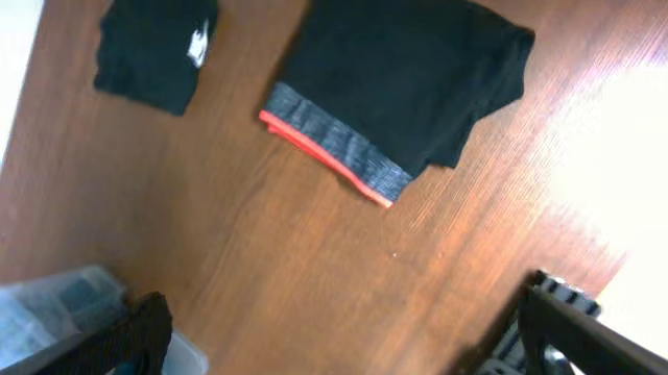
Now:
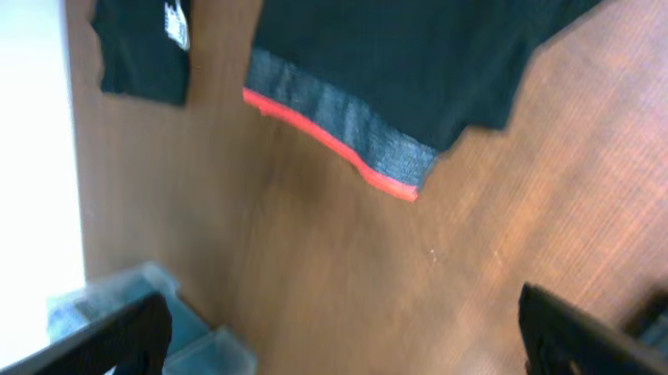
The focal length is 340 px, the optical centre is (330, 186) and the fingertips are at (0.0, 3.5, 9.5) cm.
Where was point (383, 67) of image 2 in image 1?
[382, 115]
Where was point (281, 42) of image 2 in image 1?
[302, 82]
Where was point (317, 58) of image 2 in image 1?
[331, 100]
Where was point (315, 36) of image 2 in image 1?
[331, 85]
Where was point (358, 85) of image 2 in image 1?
[361, 125]
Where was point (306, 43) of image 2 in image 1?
[322, 87]
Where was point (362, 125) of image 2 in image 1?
[361, 153]
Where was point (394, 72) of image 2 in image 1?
[389, 120]
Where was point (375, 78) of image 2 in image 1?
[374, 122]
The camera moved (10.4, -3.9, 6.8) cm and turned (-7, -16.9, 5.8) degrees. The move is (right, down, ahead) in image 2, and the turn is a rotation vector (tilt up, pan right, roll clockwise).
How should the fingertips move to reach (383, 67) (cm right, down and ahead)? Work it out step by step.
In image 1: (382, 115)
Lens distortion: small
With the camera's turn undone = (382, 115) rotated by (7, 16.9, -5.8) degrees = (486, 50)
Disparity in x = 486 - 383 = 103 px
Pixels from centre = 486 - 330 = 156 px
Depth = (focal length · move right - pixels from centre · move ahead) / disparity = (340 · 10.4 - 156 · 6.8) / 103 = (3536 - 1060.8) / 103 = 2475.2 / 103 = 24.0 cm
Right of the camera = (x - centre x) · depth / focal length = (383 - 330) · 24.0 / 340 = 3.7 cm
Down from the camera = (y - centre y) · depth / focal length = (67 - 186) · 24.0 / 340 = -8.4 cm
From the fingertips = (right, down, depth) - fingertips = (3.7, -8.4, 24.0) - (0.0, 3.5, 9.5) = (3.7, -11.9, 14.5) cm
Between the fingers? no
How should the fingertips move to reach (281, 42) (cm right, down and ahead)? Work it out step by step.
In image 1: (302, 82)
Lens distortion: small
With the camera's turn undone = (302, 82) rotated by (7, 16.9, -5.8) degrees = (391, 31)
Disparity in x = 391 - 281 = 110 px
Pixels from centre = 391 - 330 = 61 px
Depth = (focal length · move right - pixels from centre · move ahead) / disparity = (340 · 10.4 - 61 · 6.8) / 110 = (3536 - 414.8) / 110 = 3121.2 / 110 = 28.4 cm
Right of the camera = (x - centre x) · depth / focal length = (281 - 330) · 28.4 / 340 = -4.1 cm
Down from the camera = (y - centre y) · depth / focal length = (42 - 186) · 28.4 / 340 = -12.0 cm
From the fingertips = (right, down, depth) - fingertips = (-4.1, -12.0, 28.4) - (0.0, 3.5, 9.5) = (-4.1, -15.5, 18.9) cm
Between the fingers? no
